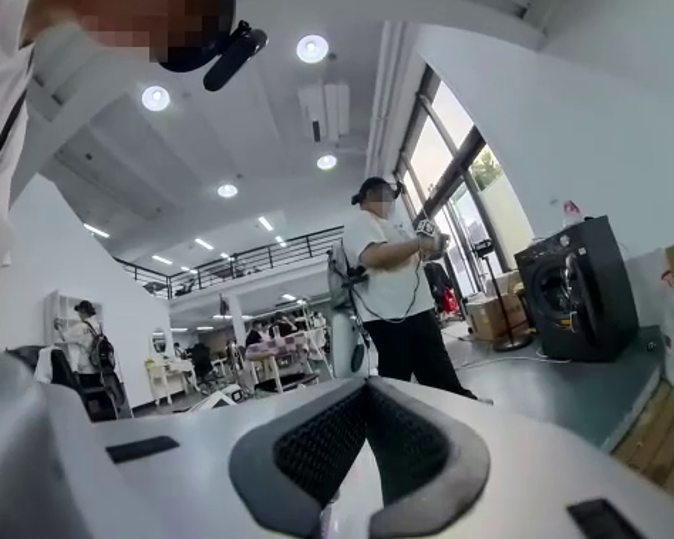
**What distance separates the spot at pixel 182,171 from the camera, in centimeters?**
Approximately 531.0 centimeters

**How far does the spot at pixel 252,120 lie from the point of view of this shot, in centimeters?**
Approximately 453.6 centimeters

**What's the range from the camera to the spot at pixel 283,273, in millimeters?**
Approximately 6055 millimeters

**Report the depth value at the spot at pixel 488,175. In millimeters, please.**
Approximately 2495 millimeters

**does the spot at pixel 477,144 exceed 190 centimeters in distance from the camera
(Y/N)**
Y

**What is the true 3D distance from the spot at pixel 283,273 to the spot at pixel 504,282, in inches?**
Approximately 207.8 inches

